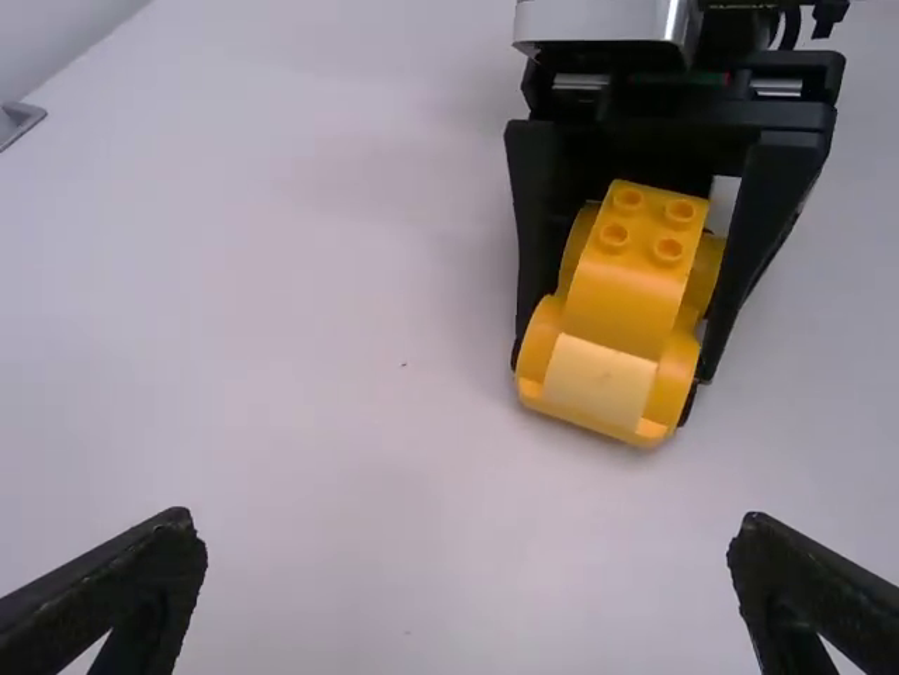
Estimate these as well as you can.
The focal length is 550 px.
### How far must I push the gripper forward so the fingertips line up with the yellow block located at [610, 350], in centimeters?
8.5

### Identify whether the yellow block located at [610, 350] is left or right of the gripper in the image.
right

